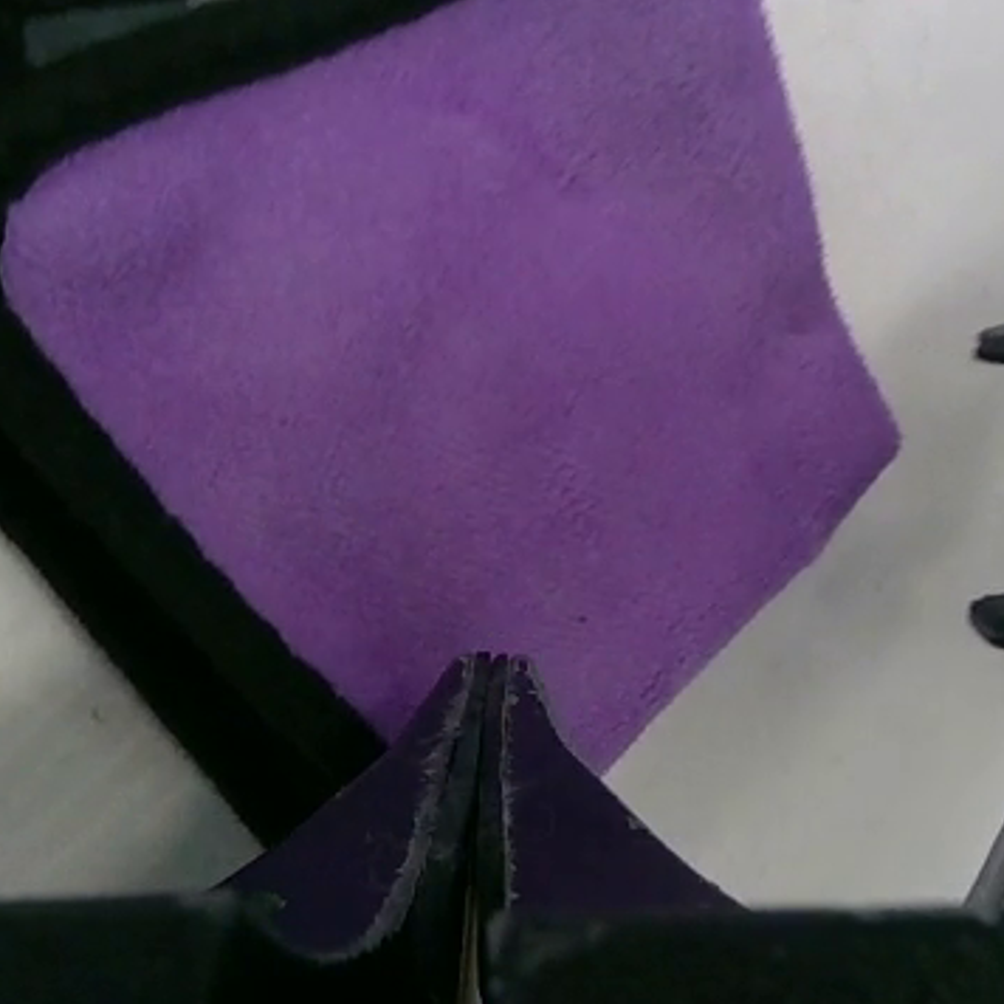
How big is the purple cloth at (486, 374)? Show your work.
Actual span ≈ 11.9 cm
Edges: (351, 48), (636, 736)
Span in the image = sqrt((636 - 351)^2 + (736 - 48)^2) = 745 px
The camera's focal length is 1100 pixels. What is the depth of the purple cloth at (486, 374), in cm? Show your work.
Distance = focal length * actual span / span in the image = 1100 * 11.9 / 745 = 17.6 cm
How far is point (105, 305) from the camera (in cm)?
13.9
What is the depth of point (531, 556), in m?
0.179
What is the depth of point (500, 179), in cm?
18.1
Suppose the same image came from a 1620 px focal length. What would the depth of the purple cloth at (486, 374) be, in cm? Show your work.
Distance = focal length * actual span / span in the image = 1620 * 11.9 / 745 = 25.9 cm
